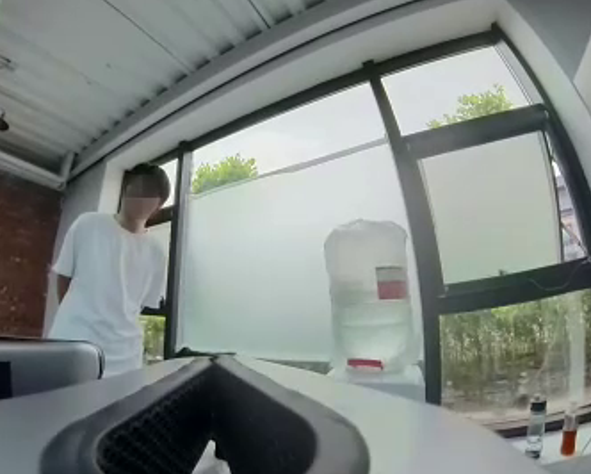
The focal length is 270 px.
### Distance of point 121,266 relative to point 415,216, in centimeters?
139.0 cm

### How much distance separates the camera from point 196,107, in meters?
1.928 m

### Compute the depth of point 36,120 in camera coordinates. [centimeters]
181.4 cm

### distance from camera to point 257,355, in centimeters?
165.5 cm

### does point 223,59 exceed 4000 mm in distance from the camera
no

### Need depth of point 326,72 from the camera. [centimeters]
176.6 cm

